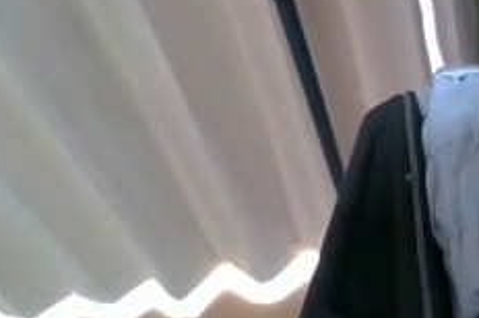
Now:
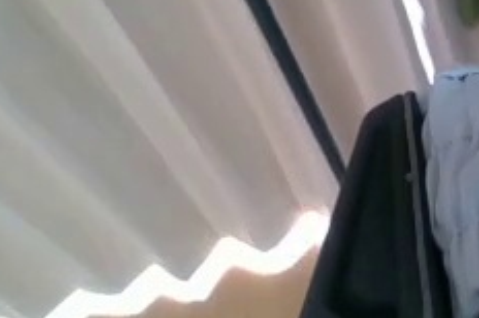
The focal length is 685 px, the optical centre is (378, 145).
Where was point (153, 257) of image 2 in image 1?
[151, 271]
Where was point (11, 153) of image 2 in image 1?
[37, 152]
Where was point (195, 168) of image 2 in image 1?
[207, 189]
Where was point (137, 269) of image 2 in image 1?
[134, 281]
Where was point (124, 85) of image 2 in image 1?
[155, 102]
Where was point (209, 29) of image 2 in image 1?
[243, 61]
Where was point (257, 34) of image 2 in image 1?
[287, 70]
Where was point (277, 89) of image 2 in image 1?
[298, 125]
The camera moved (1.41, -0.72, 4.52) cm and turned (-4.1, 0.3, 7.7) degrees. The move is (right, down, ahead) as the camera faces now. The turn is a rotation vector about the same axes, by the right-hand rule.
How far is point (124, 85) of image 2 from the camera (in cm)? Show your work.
In image 1: (155, 102)
Lens distortion: small
With the camera's turn undone = (155, 102) rotated by (4.1, -0.3, -7.7) degrees = (143, 83)
Disparity in x = 143 − 124 = 19 px
Pixels from centre = 143 − 378 = -235 px
Depth = (focal length × move right − pixels from centre × move ahead) / disparity = (685 × 1.41 − (-235) × 4.52) / 19 = (965.85 − (-1062.2)) / 19 = 2028.05 / 19 = 106.7 cm
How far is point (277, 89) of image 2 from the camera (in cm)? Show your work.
In image 1: (298, 125)
Lens distortion: small
With the camera's turn undone = (298, 125) rotated by (4.1, -0.3, -7.7) degrees = (289, 87)
Disparity in x = 289 − 277 = 12 px
Pixels from centre = 289 − 378 = -89 px
Depth = (focal length × move right − pixels from centre × move ahead) / disparity = (685 × 1.41 − (-89) × 4.52) / 12 = (965.85 − (-402.28)) / 12 = 1368.13 / 12 = 114.0 cm
